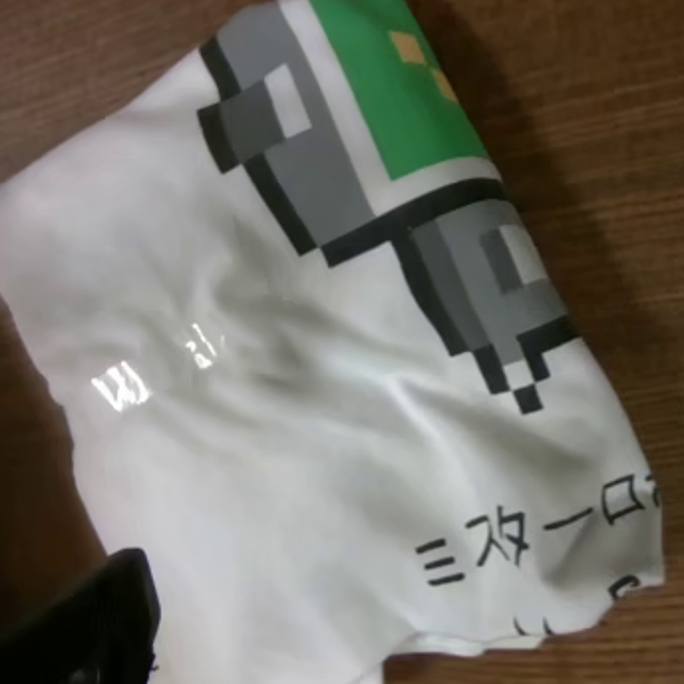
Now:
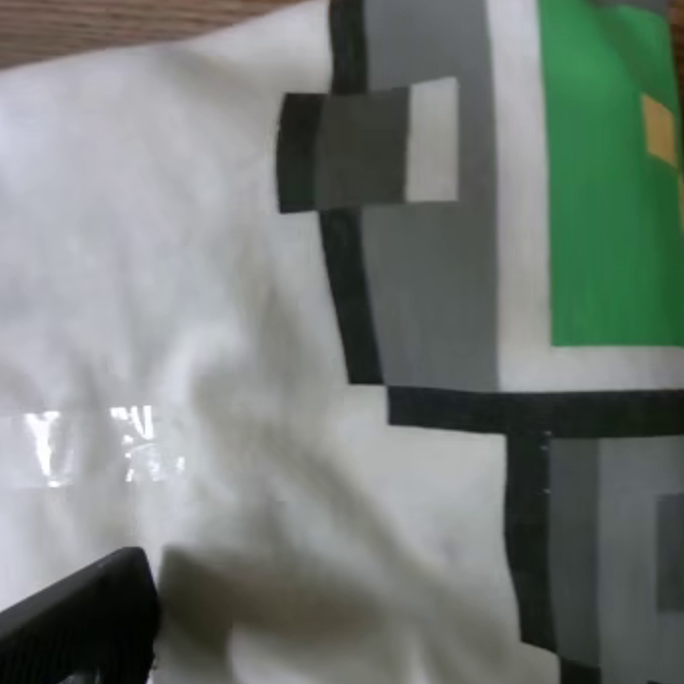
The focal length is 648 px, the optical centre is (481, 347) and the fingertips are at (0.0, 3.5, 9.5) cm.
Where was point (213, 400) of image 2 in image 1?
[228, 297]
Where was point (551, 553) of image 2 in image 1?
[438, 291]
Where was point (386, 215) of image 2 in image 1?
[278, 150]
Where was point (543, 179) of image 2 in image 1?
[351, 97]
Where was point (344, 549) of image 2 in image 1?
[334, 347]
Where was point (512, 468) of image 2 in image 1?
[400, 257]
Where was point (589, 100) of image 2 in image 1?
[358, 45]
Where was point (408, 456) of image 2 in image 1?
[347, 280]
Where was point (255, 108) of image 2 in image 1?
[184, 125]
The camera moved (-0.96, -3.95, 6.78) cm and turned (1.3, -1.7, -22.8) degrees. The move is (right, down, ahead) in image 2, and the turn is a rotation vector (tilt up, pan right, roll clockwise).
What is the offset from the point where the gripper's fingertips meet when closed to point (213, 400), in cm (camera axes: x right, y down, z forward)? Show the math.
In image 1: (228, 297)
Lens distortion: small
Corrected for the turn = (228, 297) rotated by (-1.3, 1.7, 22.8) degrees = (286, 223)
Shift in y = 223 − 400 = -177 px
Pixels from centre = 223 − 347 = -124 px
Depth = (focal length × move down − pixels from centre × move ahead) ÷ shift = (648 × (-3.95) − (-124) × 6.78) ÷ (-177) = (-2559.6 − (-840.72)) ÷ (-177) = -1718.88 ÷ (-177) = 9.7 cm
Right of the camera = (x − centre x) × depth ÷ focal length = (213 − 481) × 9.7 ÷ 648 = -4.0 cm
Down from the camera = (y − centre y) × depth ÷ focal length = (400 − 347) × 9.7 ÷ 648 = 0.8 cm
From the fingertips = (right, down, depth) − fingertips = (-4.0, 0.8, 9.7) − (0.0, 3.5, 9.5) = (-4.0, -2.7, 0.2) cm
Between the fingers? no
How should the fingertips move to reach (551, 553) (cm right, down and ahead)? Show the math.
In image 1: (438, 291)
Lens distortion: small
Corrected for the turn = (438, 291) rotated by (-1.3, 1.7, 22.8) degrees = (479, 297)
Shift in y = 297 − 553 = -256 px
Pixels from centre = 297 − 347 = -50 px
Depth = (focal length × move down − pixels from centre × move ahead) ÷ shift = (648 × (-3.95) − (-50) × 6.78) ÷ (-256) = (-2559.6 − (-339)) ÷ (-256) = -2220.6 ÷ (-256) = 8.7 cm
Right of the camera = (x − centre x) × depth ÷ focal length = (551 − 481) × 8.7 ÷ 648 = 0.9 cm
Down from the camera = (y − centre y) × depth ÷ focal length = (553 − 347) × 8.7 ÷ 648 = 2.8 cm
From the fingertips = (right, down, depth) − fingertips = (0.9, 2.8, 8.7) − (0.0, 3.5, 9.5) = (0.9, -0.7, -0.8) cm
Between the fingers? yes
